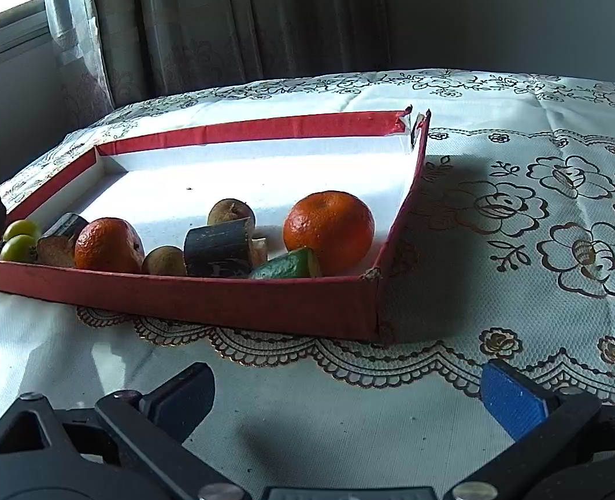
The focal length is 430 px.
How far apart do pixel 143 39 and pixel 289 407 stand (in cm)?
79.6

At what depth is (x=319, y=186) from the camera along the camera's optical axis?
292 mm

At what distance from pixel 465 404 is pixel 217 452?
9.3 cm

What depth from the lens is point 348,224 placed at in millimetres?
200

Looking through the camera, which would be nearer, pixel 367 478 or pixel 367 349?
pixel 367 478

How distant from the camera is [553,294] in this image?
17.5cm

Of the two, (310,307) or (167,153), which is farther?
(167,153)

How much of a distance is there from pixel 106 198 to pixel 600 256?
37.1cm

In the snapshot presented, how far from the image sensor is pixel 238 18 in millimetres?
839

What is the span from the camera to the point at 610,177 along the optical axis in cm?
24.9

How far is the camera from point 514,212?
23.3 centimetres

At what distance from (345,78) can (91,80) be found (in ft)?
1.686

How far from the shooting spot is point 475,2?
0.943m

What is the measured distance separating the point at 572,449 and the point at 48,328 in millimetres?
258

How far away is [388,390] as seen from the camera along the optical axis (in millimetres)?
154

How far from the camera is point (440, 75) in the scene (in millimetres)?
511

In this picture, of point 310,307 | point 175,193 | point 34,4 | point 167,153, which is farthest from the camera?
point 34,4

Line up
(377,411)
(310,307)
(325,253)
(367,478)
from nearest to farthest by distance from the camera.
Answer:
(367,478)
(377,411)
(310,307)
(325,253)

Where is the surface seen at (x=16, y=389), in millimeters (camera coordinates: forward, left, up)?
(184, 157, -71)

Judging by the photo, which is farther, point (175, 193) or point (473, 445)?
point (175, 193)

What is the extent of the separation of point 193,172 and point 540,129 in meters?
0.302

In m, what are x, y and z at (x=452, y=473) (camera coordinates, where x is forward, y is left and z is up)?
(0.121, -0.046, -0.072)

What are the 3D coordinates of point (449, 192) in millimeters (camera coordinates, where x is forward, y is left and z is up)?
(264, -90, 37)
